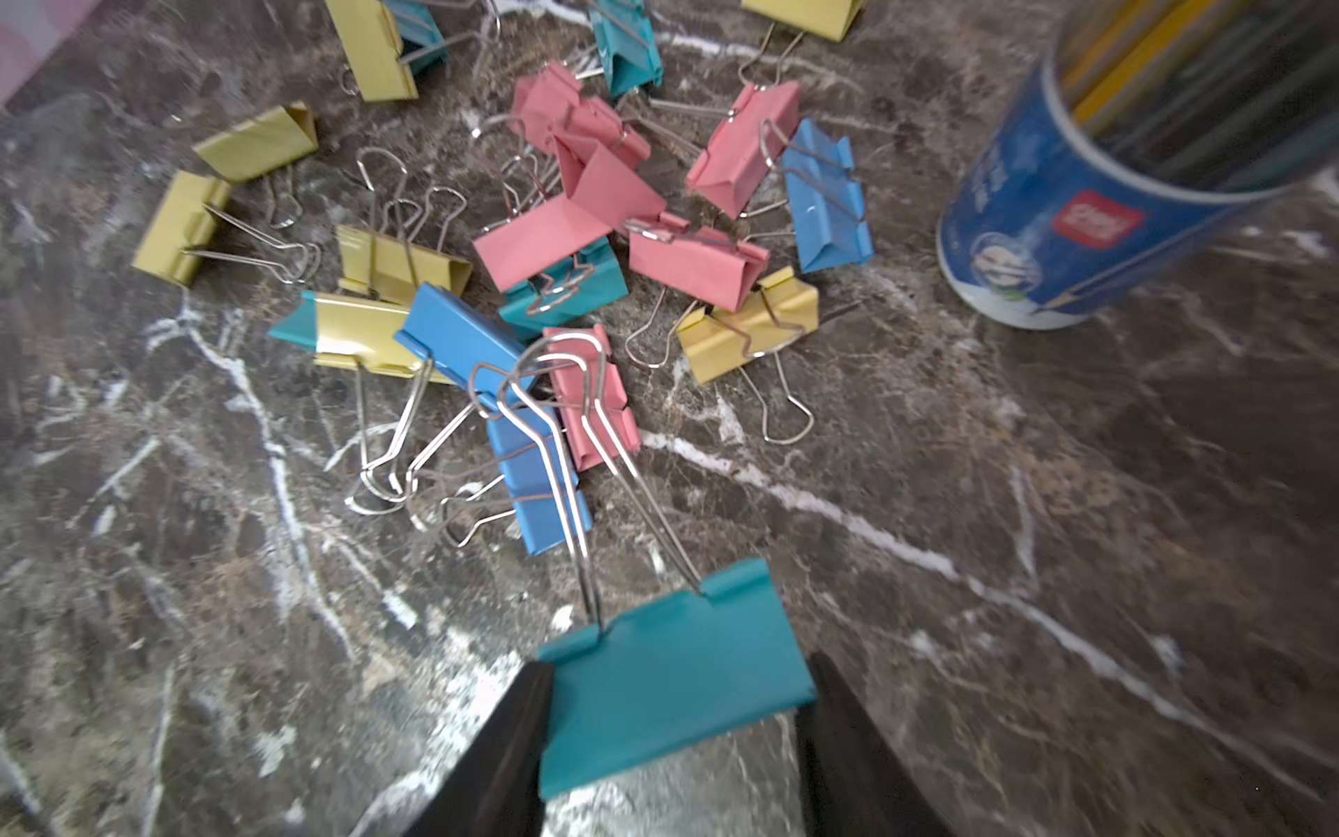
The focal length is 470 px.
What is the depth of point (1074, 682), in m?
0.149
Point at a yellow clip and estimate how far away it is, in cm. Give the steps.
Position in the image: (713, 344)
Edge pixels: (684, 354), (817, 291)
Apparent size = √((817 - 684)² + (354 - 291)²) = 147 px
True size ≈ 5.1 cm
Distance = focal length · true size / apparent size = 470 · 5.1 / 147 = 16.3 cm
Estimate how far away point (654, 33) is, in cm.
22.9
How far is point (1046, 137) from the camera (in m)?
0.120
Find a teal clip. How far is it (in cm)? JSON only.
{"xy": [602, 286], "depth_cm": 19.2}
